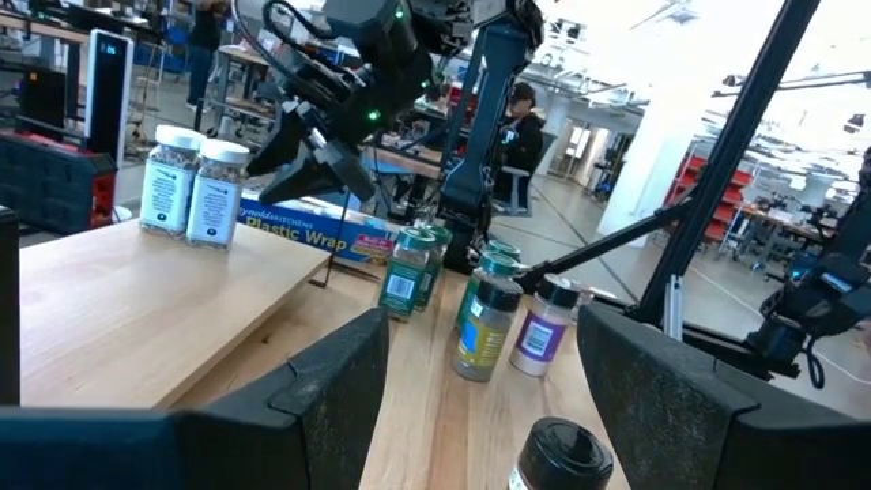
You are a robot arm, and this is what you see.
The true width of the white-lidded spice jar seen at <170, 164> is 0.046 meters.
The z-distance from the camera to the black-lidded jar seen at <564, 462> is 0.218 meters.
Based on the photo, the length of the white-lidded spice jar seen at <170, 164> is estimated at 0.112 meters.
